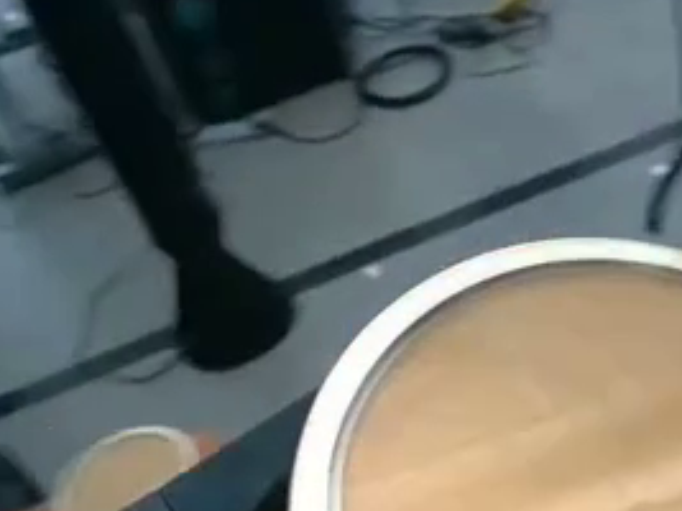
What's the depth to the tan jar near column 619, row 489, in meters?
0.083 meters
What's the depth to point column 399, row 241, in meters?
1.938 meters
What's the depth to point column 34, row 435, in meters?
1.811 meters
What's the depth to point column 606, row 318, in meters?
0.093 meters
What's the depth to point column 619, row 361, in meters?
0.090 meters
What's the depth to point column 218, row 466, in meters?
0.083 meters
